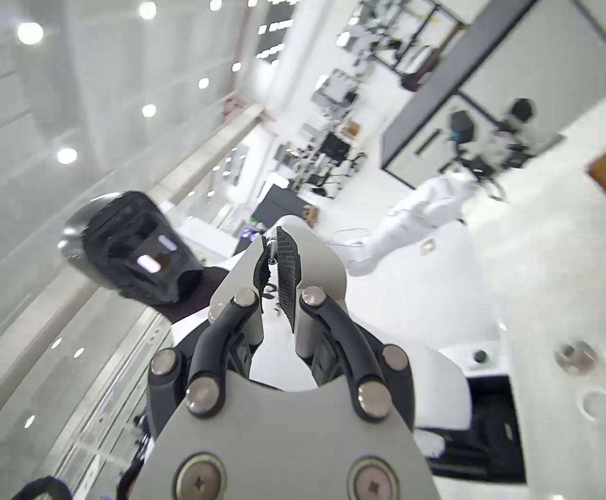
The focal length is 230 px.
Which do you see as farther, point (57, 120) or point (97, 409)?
point (97, 409)

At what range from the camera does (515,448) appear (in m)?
0.593

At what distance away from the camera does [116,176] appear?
13.064 ft

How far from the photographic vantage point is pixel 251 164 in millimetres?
6253

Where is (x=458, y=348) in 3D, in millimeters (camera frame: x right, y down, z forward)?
(660, 417, 854)

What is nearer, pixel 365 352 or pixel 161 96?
pixel 365 352

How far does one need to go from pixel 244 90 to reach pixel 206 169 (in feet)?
7.845

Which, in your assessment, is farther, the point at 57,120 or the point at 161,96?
the point at 161,96

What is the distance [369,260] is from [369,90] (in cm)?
395.5

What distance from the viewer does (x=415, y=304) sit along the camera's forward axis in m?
1.480

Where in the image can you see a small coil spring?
[271, 253]

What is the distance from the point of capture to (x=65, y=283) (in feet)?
11.558

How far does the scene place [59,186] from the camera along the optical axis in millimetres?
3190

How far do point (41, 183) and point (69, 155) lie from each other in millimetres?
531

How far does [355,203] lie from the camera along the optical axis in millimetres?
3526

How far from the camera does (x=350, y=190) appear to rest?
3.767 meters

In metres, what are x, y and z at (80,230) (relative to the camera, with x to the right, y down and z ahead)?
(-0.304, -0.018, 0.323)

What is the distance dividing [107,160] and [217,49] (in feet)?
10.100
